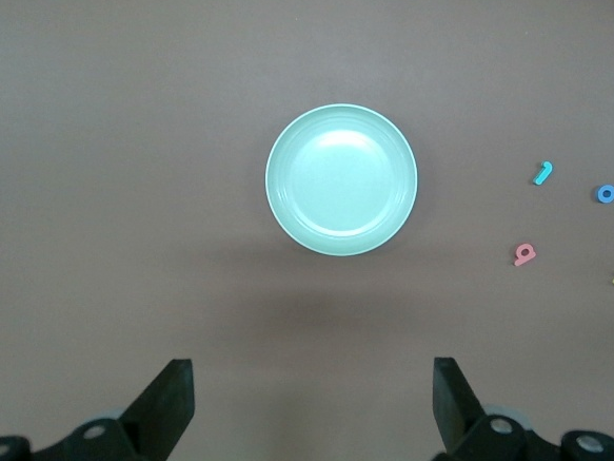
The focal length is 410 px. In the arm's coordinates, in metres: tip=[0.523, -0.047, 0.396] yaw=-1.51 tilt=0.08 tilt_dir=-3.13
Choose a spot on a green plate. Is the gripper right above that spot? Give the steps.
Green plate: pixel (340, 165)
Spot straight below the gripper: (333, 208)
Error right in the image: about 0.011 m
Error up in the image: about 0.058 m
Image right, in the arm's axes = (cos(yaw), sin(yaw)) = (cos(-1.51), sin(-1.51)) = (0.061, -0.998)
Image up, in the arm's axes = (-sin(yaw), cos(yaw)) = (0.998, 0.061)
Move = error right * image right + error up * image up = 0.011 * (0.061, -0.998) + 0.058 * (0.998, 0.061) = (0.059, -0.007) m
Goal = tip + move = (0.523, -0.047) + (0.059, -0.007) = (0.582, -0.054) m
Length of the move = sqrt(0.059^2 + (-0.007)^2) = 0.059 m
Lined up (within 0.02 m)? 0.059 >= 0.02, so no
